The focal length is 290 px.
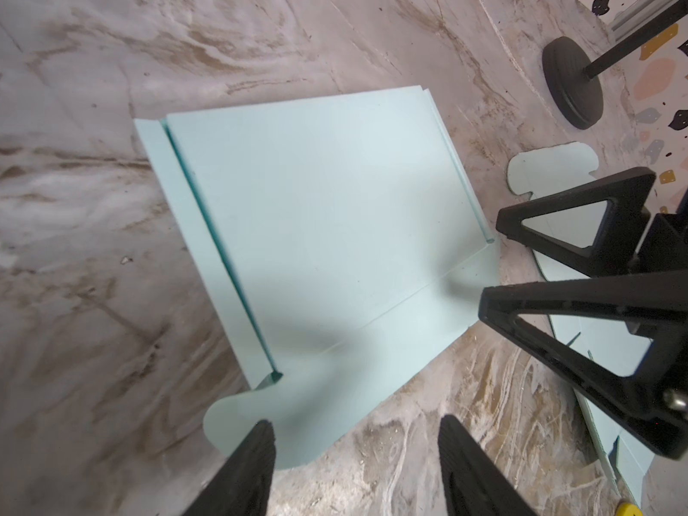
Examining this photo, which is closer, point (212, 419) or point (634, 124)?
point (212, 419)

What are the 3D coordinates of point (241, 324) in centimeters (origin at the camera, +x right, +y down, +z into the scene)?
(-3.7, 2.3, 10.6)

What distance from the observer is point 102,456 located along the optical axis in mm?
113

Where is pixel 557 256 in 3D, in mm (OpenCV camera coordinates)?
(146, -1, 192)

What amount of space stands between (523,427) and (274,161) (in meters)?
0.250

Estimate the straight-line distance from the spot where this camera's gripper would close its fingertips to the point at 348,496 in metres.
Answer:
0.085

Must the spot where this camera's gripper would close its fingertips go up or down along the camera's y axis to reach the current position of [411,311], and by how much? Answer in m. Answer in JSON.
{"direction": "up", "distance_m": 0.030}

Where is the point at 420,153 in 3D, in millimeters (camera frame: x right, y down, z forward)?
(44, -55, 165)

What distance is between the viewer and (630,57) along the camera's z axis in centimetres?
55.6

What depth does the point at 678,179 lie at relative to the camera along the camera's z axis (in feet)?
1.607

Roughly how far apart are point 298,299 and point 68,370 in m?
0.092

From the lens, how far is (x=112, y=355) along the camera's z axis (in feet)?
0.399

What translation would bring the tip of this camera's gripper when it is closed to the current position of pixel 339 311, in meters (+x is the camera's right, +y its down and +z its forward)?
(-0.005, -0.033, 0.032)

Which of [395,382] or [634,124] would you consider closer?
[395,382]

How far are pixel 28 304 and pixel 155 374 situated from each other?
51mm

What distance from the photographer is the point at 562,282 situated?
10.9 centimetres

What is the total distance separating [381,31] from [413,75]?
0.040 meters

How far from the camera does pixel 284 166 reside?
0.417 ft

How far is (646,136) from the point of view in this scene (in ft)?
1.738

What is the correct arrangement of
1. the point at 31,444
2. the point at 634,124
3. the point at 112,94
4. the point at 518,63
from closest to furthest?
the point at 31,444 < the point at 112,94 < the point at 518,63 < the point at 634,124

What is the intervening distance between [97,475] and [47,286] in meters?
0.071

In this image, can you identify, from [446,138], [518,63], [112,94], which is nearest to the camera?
[112,94]

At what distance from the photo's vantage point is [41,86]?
0.437 feet

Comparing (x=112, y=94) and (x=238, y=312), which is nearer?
(x=238, y=312)

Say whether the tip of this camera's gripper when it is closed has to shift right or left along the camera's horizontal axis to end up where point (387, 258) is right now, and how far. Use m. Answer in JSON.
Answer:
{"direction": "right", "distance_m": 0.018}

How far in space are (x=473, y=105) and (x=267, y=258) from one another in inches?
10.25

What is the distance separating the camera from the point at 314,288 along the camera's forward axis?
121mm
